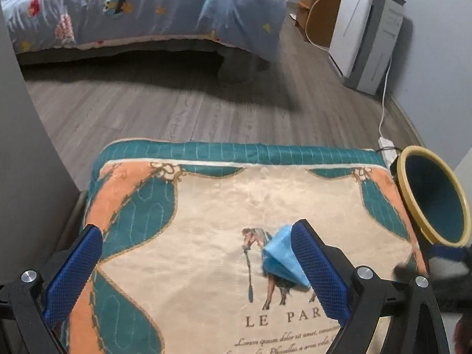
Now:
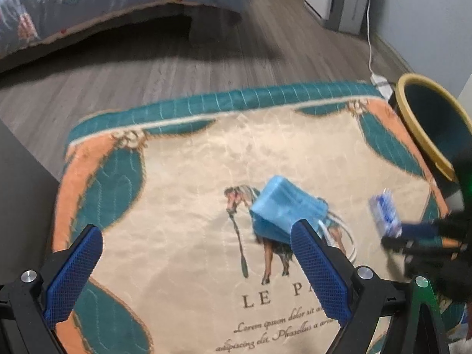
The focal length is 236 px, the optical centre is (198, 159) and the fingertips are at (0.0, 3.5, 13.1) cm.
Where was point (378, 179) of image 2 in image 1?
[367, 237]
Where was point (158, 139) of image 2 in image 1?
[192, 176]
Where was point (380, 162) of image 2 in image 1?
[372, 223]
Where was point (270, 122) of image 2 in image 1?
[287, 178]
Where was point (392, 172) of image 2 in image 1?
[381, 232]
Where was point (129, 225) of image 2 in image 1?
[157, 246]
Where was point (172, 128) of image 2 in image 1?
[205, 169]
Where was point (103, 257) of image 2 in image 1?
[130, 269]
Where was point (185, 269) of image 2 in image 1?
[201, 289]
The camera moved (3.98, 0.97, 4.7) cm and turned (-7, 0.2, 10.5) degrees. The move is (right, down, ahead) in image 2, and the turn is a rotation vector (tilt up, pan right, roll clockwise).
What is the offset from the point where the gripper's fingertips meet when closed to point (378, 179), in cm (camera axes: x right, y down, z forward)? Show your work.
Same point in image 1: (367, 237)
Lens distortion: too large to triangulate
Depth by eye: about 22.8 cm
Right of the camera: about 22.2 cm
Down from the camera: about 2.5 cm
Offset = (right, down, depth) - fingertips = (22.2, 2.5, 22.8) - (0.0, 3.5, 13.1) = (22.2, -1.0, 9.7) cm
Between the fingers? no
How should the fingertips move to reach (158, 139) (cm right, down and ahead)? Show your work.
Same point in image 1: (192, 176)
Lens distortion: small
With the camera's turn undone = (192, 176) rotated by (7, -0.2, -10.5) degrees = (192, 148)
Shift in x = 192 - 158 = 34 px
Pixels from centre = 192 - 198 = -6 px
Depth = (focal length * move right - pixels from centre * move ahead) / shift = (236 * 3.98 - (-6) * 4.7) / 34 = (939.28 - (-28.2)) / 34 = 967.48 / 34 = 28.5 cm
Right of the camera = (x - centre x) * depth / focal length = (158 - 198) * 28.5 / 236 = -4.8 cm
Down from the camera = (y - centre y) * depth / focal length = (139 - 159) * 28.5 / 236 = -2.4 cm
Offset = (right, down, depth) - fingertips = (-4.8, -2.4, 28.5) - (0.0, 3.5, 13.1) = (-4.8, -5.9, 15.4) cm
Between the fingers? no
